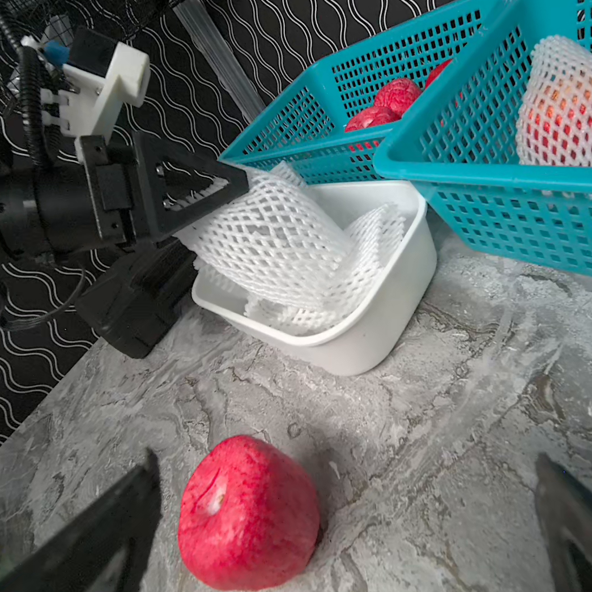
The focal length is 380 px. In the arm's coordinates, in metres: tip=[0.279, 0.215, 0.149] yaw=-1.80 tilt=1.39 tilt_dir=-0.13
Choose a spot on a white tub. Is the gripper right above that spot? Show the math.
White tub: at (377, 327)
Where the gripper would land: below the picture
Error right in the picture ~ -0.030 m
Error up in the picture ~ 0.143 m
Picture right, in the arm's axes = (cos(yaw), sin(yaw)) = (cos(-1.80), sin(-1.80)) = (-0.227, -0.974)
Picture up, in the arm's axes = (-sin(yaw), cos(yaw)) = (0.974, -0.227)
Move = error right * picture right + error up * picture up = -0.030 * (-0.227, -0.974) + 0.143 * (0.974, -0.227) = (0.146, -0.003) m
Goal = tip + move = (0.279, 0.215) + (0.146, -0.003) = (0.425, 0.212) m
Distance to move = sqrt(0.146**2 + (-0.003)**2) = 0.146 m
Lined up (within 0.02 m)? 0.146 >= 0.02, so no
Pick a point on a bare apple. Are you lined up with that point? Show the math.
Bare apple: at (249, 511)
Where the gripper would land: below the picture
Error right in the picture ~ -0.097 m
Error up in the picture ~ 0.036 m
Picture right, in the arm's axes = (cos(yaw), sin(yaw)) = (cos(-1.80), sin(-1.80)) = (-0.227, -0.974)
Picture up, in the arm's axes = (-sin(yaw), cos(yaw)) = (0.974, -0.227)
Move = error right * picture right + error up * picture up = -0.097 * (-0.227, -0.974) + 0.036 * (0.974, -0.227) = (0.057, 0.086) m
Goal = tip + move = (0.279, 0.215) + (0.057, 0.086) = (0.336, 0.301) m
Distance to move = sqrt(0.057**2 + 0.086**2) = 0.103 m
Lined up (within 0.02 m)? 0.103 >= 0.02, so no
